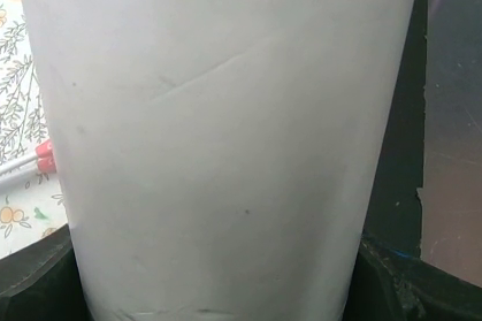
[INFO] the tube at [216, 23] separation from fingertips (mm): 103
